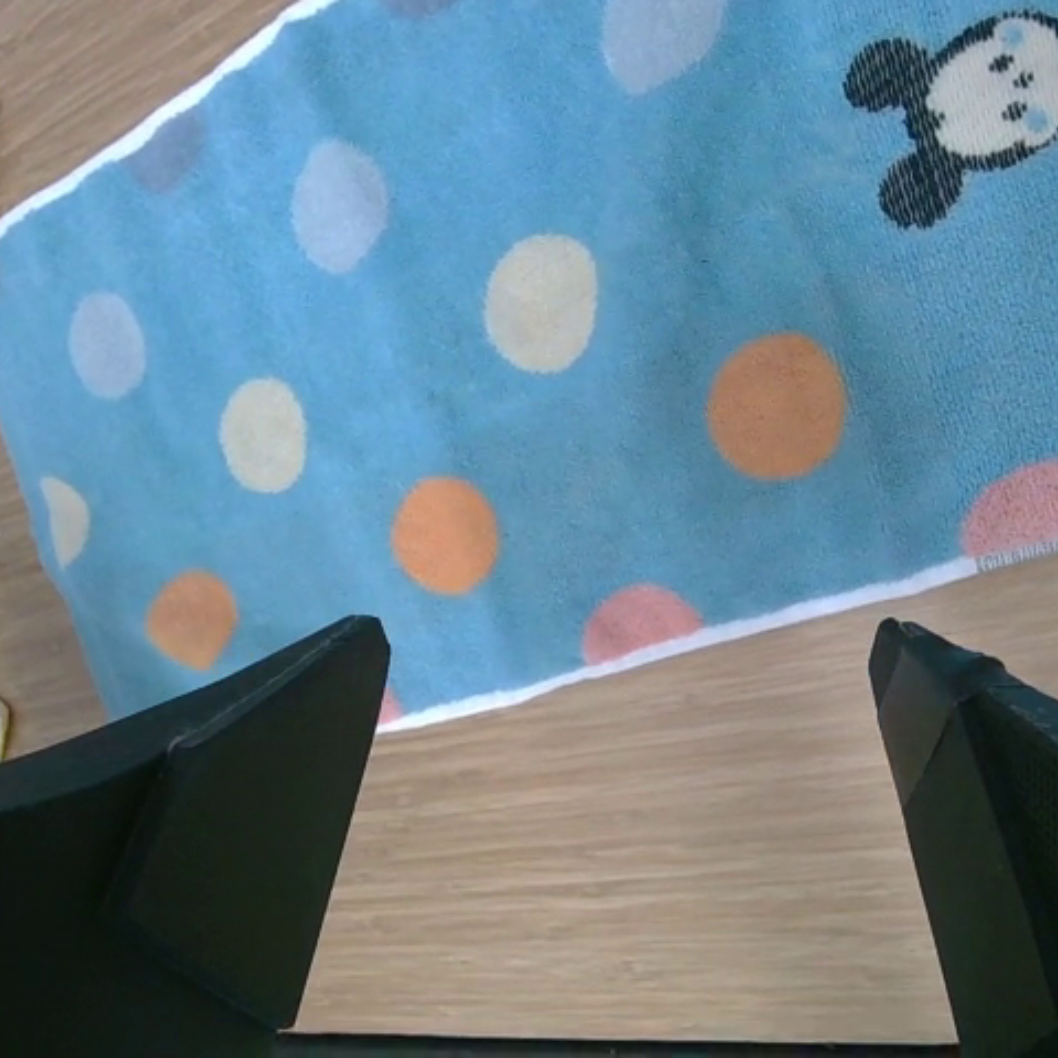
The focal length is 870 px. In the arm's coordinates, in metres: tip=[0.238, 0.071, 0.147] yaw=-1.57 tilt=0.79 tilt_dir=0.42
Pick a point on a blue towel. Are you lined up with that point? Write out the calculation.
Blue towel: at (576, 340)
Going straight down, the gripper lands at: (795, 518)
Offset right in the picture: about -0.074 m
Offset up in the picture: about 0.055 m
Picture right, in the arm's axes = (cos(yaw), sin(yaw)) = (cos(-1.57), sin(-1.57)) = (0.001, -1.000)
Picture up, in the arm's axes = (-sin(yaw), cos(yaw)) = (1.000, 0.001)
Move = offset right * picture right + offset up * picture up = -0.074 * (0.001, -1.000) + 0.055 * (1.000, 0.001) = (0.055, 0.074) m
New position = tip + move = (0.238, 0.071) + (0.055, 0.074) = (0.293, 0.145) m
Distance to move = sqrt(0.055^2 + 0.074^2) = 0.092 m
Lined up (within 0.02 m)? 0.092 >= 0.02, so no
